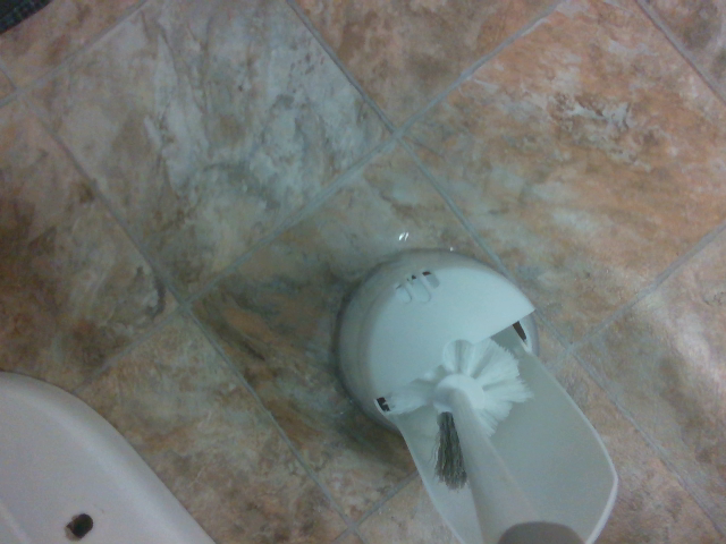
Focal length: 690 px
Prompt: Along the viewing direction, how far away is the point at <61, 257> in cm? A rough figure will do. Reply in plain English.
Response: The camera sees the point at <61, 257> at a depth of 40 cm.

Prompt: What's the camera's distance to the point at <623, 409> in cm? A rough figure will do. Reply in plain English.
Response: Relative to the camera, the point at <623, 409> sits at a depth of 40 cm.

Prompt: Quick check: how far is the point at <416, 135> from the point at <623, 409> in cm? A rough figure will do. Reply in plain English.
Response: Between the point at <416, 135> and the point at <623, 409>, the distance is 20 cm.

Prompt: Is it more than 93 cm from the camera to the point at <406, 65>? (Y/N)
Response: N

